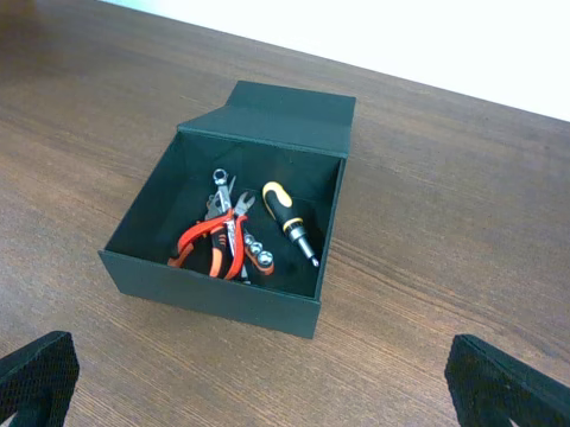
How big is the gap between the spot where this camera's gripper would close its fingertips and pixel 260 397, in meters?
0.278

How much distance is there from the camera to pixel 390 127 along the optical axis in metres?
0.601

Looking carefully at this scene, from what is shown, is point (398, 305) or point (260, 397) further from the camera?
point (398, 305)

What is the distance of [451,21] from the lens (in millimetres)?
609

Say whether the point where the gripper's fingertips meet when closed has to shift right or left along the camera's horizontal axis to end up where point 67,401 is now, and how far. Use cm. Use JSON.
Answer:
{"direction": "left", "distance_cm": 4.6}

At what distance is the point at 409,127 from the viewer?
60.3 centimetres

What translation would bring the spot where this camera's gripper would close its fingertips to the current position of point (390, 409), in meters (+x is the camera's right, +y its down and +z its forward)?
(0.098, 0.137, 0.247)

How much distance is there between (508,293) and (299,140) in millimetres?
281

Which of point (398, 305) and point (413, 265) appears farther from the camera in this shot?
point (413, 265)

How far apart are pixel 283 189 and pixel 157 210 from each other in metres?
0.150

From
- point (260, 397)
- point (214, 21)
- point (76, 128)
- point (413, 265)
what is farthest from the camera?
point (214, 21)

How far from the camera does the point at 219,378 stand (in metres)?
0.348

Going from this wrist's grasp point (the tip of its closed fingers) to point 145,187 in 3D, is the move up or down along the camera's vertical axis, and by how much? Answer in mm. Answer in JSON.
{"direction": "up", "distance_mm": 61}

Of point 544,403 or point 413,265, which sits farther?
point 413,265

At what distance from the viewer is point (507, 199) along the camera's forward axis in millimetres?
513

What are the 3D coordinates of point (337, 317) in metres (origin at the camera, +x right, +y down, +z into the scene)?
(0.053, 0.105, 0.394)

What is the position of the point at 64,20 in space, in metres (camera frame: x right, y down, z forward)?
(-0.474, -0.416, 0.792)

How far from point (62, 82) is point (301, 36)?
1.438 ft

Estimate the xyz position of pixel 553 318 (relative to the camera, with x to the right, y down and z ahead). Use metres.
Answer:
(0.274, 0.107, 0.408)

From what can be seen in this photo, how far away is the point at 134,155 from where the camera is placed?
0.532 m

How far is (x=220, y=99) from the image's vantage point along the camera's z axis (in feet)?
2.069

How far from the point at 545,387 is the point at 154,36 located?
0.852 m

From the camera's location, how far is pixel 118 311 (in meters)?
0.383

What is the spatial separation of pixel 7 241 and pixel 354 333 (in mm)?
404

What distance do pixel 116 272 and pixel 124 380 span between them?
3.87 inches

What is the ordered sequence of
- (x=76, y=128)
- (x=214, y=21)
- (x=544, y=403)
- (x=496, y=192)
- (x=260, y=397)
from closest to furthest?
(x=544, y=403), (x=260, y=397), (x=496, y=192), (x=76, y=128), (x=214, y=21)

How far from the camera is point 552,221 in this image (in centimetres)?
49.5
